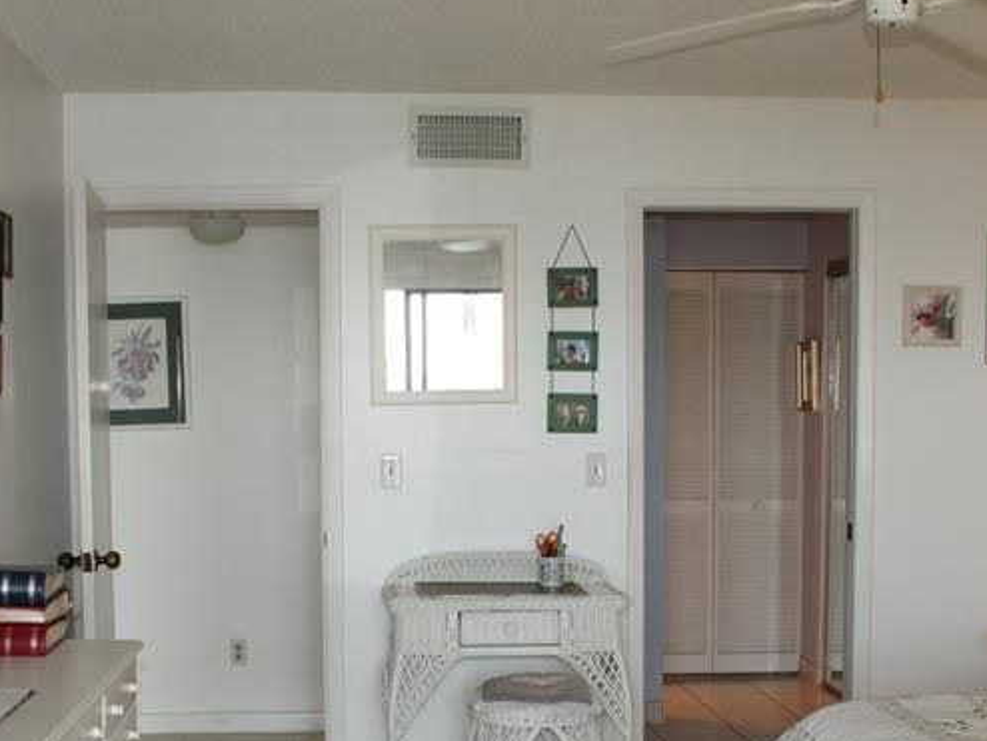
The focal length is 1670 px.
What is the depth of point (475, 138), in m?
5.418
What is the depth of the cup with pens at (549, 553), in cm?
531.2
